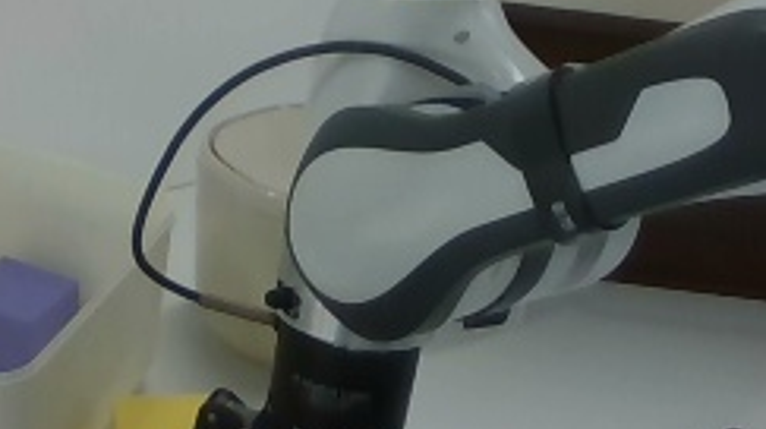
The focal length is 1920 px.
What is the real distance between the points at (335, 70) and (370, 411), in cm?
17.6
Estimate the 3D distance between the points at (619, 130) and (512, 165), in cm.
4.9
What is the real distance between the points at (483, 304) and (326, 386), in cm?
15.0
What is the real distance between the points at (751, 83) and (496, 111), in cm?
10.8
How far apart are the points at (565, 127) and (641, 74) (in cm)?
3.7
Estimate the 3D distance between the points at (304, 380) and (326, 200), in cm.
18.4
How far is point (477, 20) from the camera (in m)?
0.883
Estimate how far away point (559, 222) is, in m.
0.745
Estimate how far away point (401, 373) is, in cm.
97.1
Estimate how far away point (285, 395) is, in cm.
97.8
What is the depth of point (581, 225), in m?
0.741
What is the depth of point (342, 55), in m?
0.901
